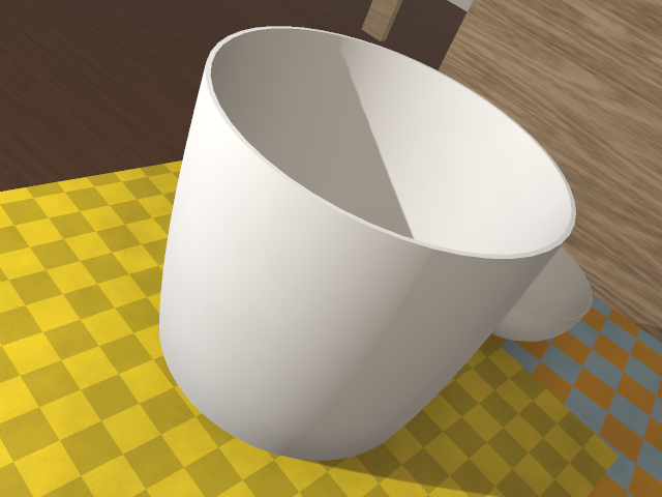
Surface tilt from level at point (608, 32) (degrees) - 90°
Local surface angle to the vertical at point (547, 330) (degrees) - 8°
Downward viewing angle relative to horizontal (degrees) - 36°
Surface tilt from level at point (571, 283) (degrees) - 82°
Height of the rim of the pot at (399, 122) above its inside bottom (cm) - 16.9 cm
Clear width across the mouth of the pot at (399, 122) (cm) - 19.6 cm
